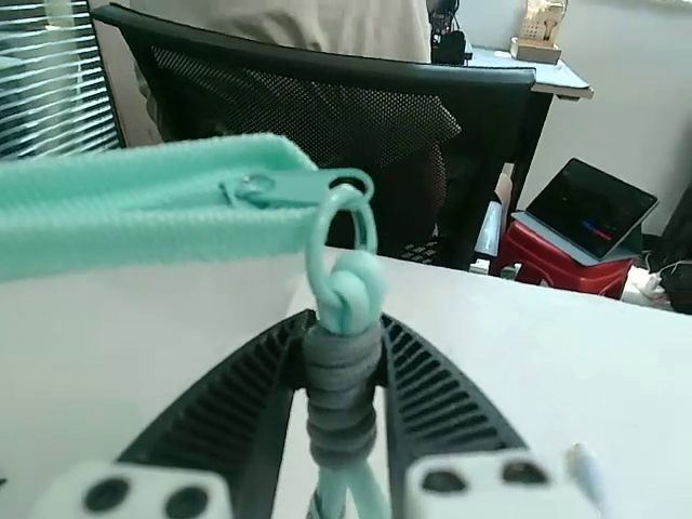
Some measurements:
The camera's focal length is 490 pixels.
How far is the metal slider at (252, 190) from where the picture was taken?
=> It's 4.1 inches away.
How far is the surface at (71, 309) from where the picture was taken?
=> It's 14.3 inches away.
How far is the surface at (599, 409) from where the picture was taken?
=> It's 14.0 inches away.
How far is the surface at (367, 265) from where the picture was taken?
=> It's 4.7 inches away.
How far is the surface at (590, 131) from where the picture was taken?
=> It's 75.8 inches away.
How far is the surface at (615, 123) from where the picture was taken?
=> It's 74.8 inches away.
